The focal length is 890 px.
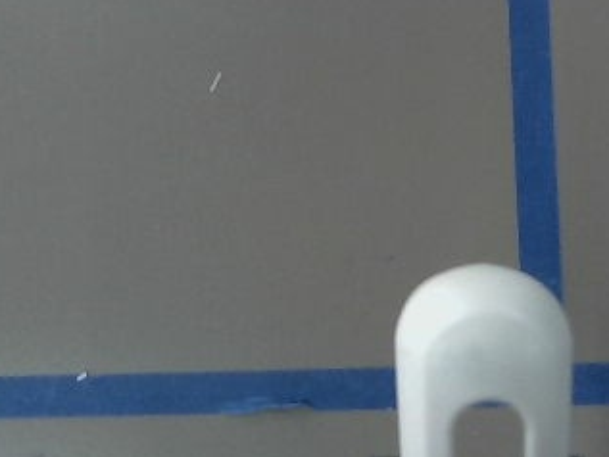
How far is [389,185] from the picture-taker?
21.3cm

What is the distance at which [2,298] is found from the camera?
0.22m

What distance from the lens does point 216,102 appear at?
219 mm

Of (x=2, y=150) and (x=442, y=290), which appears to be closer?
(x=442, y=290)

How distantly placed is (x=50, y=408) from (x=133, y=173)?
5.9cm

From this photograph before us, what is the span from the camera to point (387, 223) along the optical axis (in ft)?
0.70

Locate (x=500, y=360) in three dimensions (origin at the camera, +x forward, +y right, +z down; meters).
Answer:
(0.146, 0.032, 0.022)

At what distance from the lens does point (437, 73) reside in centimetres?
21.2

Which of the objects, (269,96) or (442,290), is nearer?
(442,290)

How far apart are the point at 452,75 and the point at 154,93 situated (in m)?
0.07

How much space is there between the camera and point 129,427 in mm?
220

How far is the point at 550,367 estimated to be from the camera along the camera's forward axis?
14.7 centimetres

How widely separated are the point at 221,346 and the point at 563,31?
112 mm

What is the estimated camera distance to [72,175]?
8.78 inches

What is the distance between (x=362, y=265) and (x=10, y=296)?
85mm

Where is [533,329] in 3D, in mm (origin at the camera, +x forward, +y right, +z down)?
(147, 38, 17)

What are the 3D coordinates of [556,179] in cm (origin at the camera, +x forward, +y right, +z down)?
(20.8, 6.0, -1.2)

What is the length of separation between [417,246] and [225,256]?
0.05 metres

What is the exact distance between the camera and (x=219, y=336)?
21.7 centimetres

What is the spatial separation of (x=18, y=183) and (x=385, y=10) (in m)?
0.10
